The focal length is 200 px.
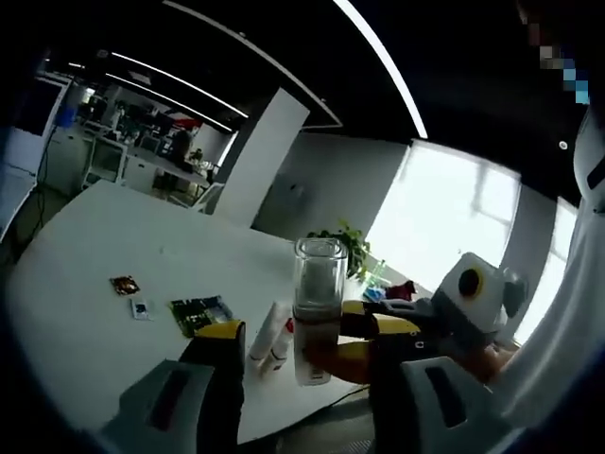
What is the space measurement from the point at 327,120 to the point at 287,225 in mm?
2116

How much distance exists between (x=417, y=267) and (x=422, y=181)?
112.6 cm

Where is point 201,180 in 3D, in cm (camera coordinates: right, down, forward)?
(-149.4, -66.0, 252.9)

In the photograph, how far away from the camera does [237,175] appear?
2.81m

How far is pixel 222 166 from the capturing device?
2981 mm

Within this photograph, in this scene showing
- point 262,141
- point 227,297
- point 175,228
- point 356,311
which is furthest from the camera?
point 262,141

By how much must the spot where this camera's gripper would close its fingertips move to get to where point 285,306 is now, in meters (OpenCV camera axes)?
(-0.032, 0.083, 0.186)

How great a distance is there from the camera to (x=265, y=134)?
2786 millimetres

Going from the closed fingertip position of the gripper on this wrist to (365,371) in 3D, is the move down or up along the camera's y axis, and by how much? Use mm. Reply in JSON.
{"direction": "down", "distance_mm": 34}

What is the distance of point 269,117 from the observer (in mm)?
2701

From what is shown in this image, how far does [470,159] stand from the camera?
1.83 m

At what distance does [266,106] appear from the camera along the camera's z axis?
2647 mm

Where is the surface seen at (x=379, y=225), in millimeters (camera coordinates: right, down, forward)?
(997, -10, 2589)

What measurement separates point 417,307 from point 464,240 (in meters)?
2.37

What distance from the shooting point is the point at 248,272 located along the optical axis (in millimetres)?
748

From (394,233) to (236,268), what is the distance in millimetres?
2212

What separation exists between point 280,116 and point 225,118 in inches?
125.95

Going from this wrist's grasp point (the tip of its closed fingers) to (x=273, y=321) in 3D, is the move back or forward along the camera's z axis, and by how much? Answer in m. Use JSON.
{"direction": "forward", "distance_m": 0.180}

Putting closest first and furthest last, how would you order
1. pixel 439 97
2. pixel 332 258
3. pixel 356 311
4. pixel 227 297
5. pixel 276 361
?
pixel 332 258, pixel 356 311, pixel 276 361, pixel 227 297, pixel 439 97

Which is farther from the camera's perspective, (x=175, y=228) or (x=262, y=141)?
(x=262, y=141)

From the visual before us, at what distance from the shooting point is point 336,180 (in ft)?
10.29

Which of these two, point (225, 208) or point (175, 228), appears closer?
point (175, 228)

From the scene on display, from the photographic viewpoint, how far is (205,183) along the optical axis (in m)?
2.45

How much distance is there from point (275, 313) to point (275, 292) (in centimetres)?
42.3

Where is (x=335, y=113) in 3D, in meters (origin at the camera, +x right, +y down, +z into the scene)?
(0.507, -1.982, 3.072)

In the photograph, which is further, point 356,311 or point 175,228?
point 175,228

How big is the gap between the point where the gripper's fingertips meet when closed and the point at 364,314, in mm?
56
